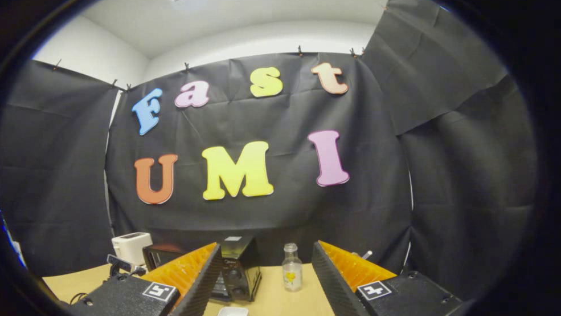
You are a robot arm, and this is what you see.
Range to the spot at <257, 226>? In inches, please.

31.0

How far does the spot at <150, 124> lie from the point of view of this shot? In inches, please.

35.4

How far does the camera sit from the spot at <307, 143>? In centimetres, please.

90.0

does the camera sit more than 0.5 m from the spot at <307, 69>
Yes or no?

Yes

